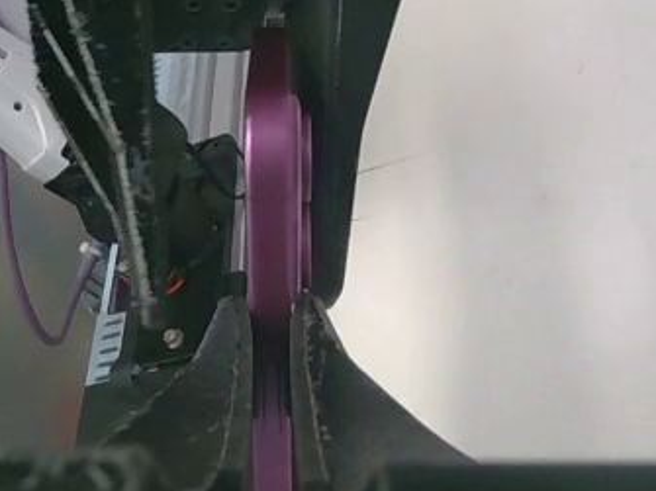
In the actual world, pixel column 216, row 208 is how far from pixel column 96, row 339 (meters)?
It's about 0.138 m.

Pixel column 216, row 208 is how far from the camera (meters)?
It's roughly 0.560 m from the lens.

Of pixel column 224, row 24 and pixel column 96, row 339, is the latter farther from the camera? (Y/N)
Y.

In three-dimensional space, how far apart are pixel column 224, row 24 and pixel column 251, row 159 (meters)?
Around 0.084 m, point to point.

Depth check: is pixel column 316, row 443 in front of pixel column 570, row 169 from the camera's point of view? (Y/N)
Y.

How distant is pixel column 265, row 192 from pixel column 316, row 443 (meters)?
Straight line: 0.056 m.

